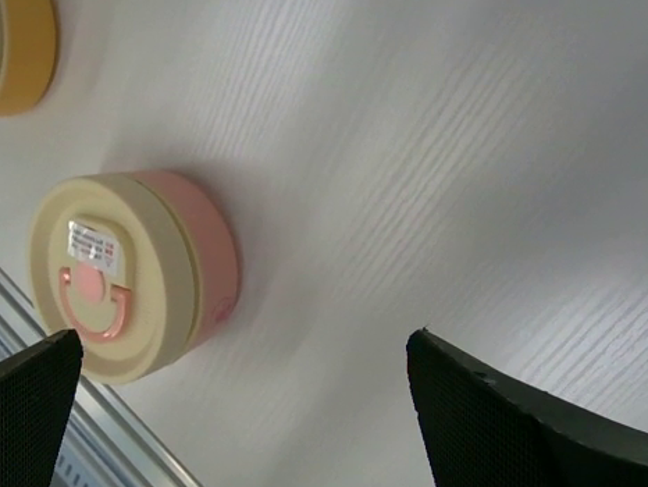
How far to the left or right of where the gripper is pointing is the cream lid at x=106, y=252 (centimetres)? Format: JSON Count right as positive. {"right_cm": -7.3}
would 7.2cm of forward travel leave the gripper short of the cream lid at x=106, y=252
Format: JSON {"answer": true}
